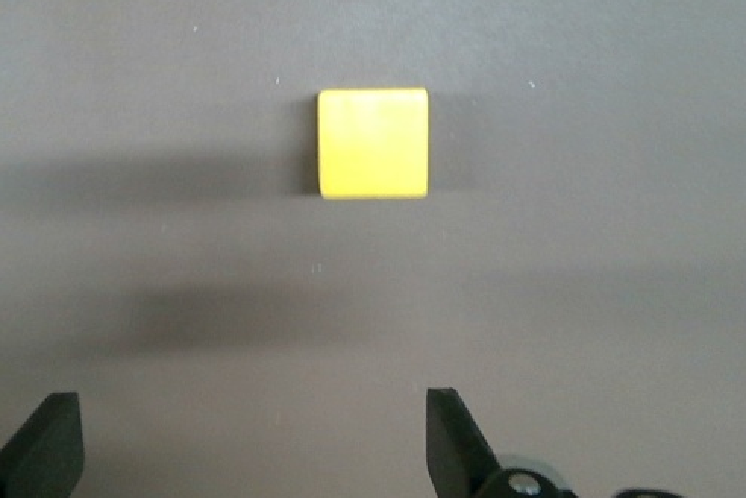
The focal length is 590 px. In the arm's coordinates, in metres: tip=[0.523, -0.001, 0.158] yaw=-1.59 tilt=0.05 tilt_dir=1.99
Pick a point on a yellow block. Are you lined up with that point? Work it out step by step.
Yellow block: pixel (372, 126)
Where the gripper would land: (283, 258)
Gap right in the image ≈ 0.043 m
Gap up in the image ≈ 0.073 m
Image right, in the arm's axes = (cos(yaw), sin(yaw)) = (cos(-1.59), sin(-1.59)) = (-0.019, -1.000)
Image up, in the arm's axes = (-sin(yaw), cos(yaw)) = (1.000, -0.019)
Move = gap right * image right + gap up * image up = 0.043 * (-0.019, -1.000) + 0.073 * (1.000, -0.019) = (0.072, -0.044) m
Goal = tip + move = (0.523, -0.001) + (0.072, -0.044) = (0.595, -0.045) m
Distance to move = sqrt(0.072^2 + (-0.044)^2) = 0.084 m
Lined up (within 0.02 m)? 0.084 >= 0.02, so no
